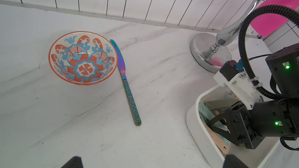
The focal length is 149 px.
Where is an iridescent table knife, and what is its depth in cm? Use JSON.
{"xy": [126, 81], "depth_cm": 34.5}
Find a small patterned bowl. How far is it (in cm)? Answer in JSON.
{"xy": [83, 57], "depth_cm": 33.4}
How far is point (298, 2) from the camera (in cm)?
37.0
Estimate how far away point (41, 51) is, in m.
0.320
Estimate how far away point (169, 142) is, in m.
0.312
